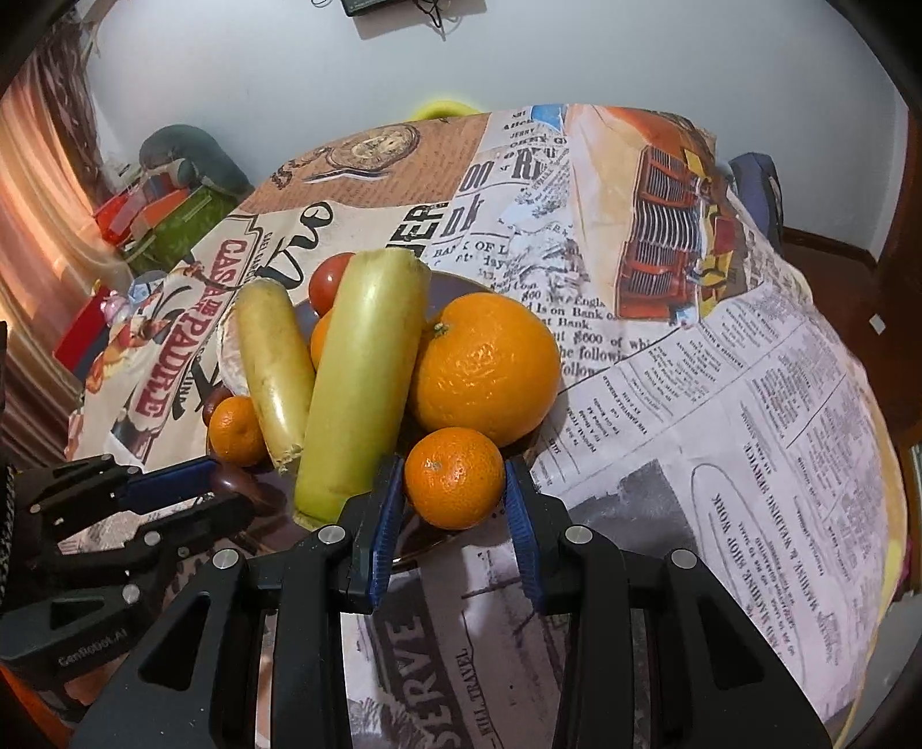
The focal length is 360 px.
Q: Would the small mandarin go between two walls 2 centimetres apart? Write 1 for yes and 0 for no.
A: 0
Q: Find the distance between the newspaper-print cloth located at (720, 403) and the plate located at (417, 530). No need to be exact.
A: about 15 centimetres
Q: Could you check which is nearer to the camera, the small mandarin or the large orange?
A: the small mandarin
